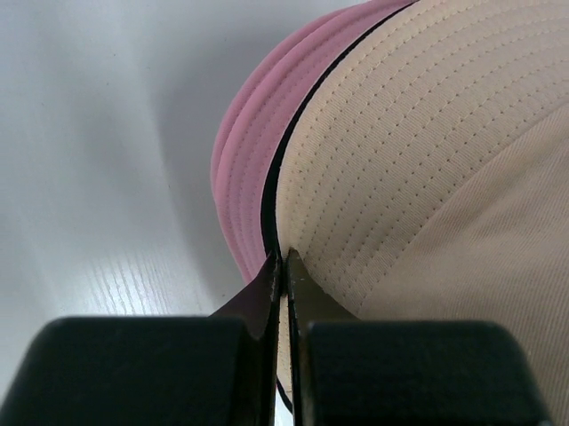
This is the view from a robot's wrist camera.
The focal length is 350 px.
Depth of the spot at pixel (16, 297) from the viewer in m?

0.205 meters

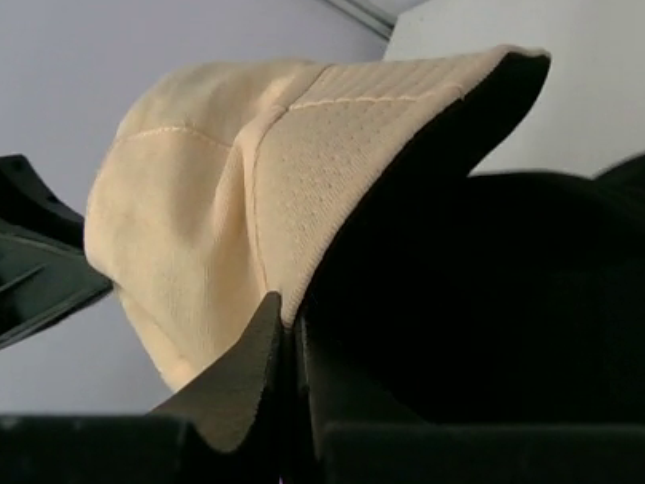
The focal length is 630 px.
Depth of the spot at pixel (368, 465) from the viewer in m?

0.035 meters

